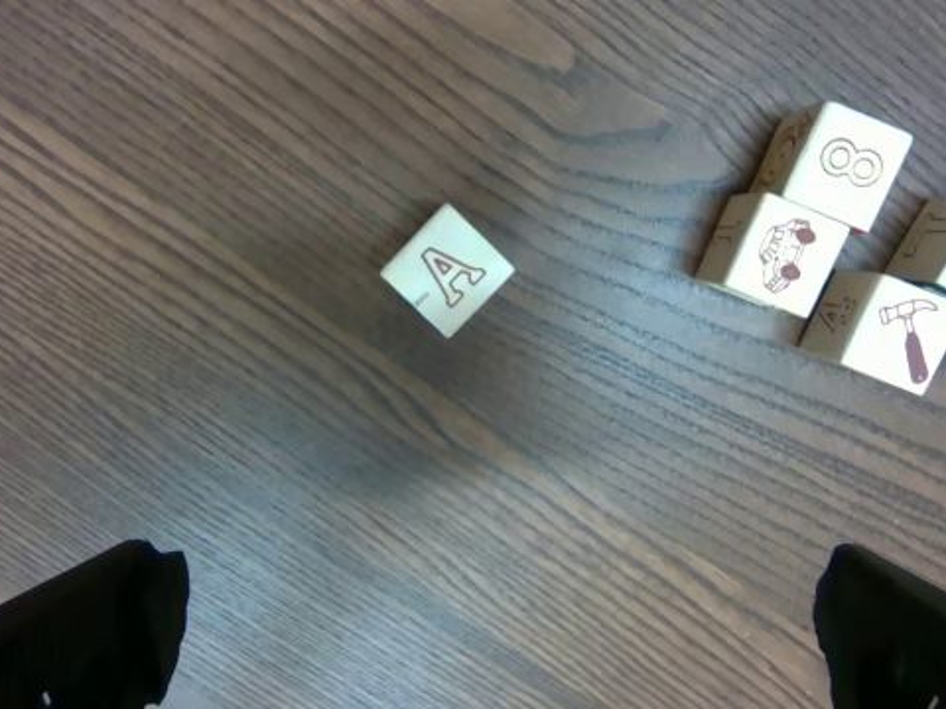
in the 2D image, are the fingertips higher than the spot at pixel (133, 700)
yes

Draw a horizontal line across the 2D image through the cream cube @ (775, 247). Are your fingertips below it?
yes

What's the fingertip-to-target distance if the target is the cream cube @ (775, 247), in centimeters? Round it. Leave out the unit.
15

